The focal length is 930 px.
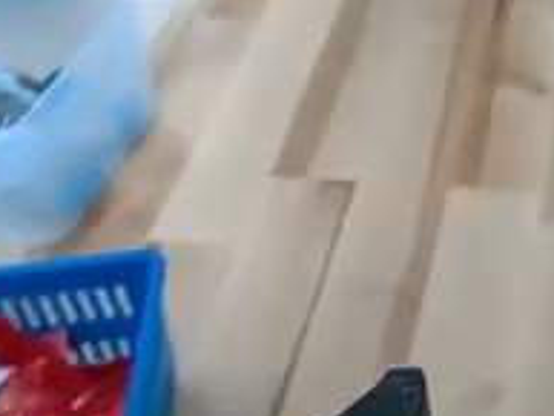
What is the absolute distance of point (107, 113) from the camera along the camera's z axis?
1.518 feet

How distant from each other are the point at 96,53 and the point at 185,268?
10.6 centimetres

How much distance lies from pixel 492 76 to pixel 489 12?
0.06m

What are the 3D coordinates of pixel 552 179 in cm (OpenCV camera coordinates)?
(12.5, -1.3, 40.8)

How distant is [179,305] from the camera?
0.41 meters

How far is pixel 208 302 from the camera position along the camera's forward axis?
15.89 inches

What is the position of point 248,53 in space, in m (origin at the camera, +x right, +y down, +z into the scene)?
(-0.013, -0.085, 0.528)

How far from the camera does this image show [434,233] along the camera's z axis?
0.40 m

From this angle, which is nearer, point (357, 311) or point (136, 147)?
point (357, 311)

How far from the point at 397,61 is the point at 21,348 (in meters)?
0.25

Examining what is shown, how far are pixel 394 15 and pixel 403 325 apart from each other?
221 millimetres

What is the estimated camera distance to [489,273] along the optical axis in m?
0.38

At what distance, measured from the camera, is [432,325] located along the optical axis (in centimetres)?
36.6

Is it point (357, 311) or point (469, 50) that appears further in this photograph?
point (469, 50)

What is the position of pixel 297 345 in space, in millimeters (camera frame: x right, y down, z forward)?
(9, 55, 376)

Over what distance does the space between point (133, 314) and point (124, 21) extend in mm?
163

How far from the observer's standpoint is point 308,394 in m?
0.36

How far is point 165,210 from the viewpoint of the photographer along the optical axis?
450 mm

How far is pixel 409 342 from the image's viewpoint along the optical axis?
0.36 metres

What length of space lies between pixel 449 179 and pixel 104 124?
163mm
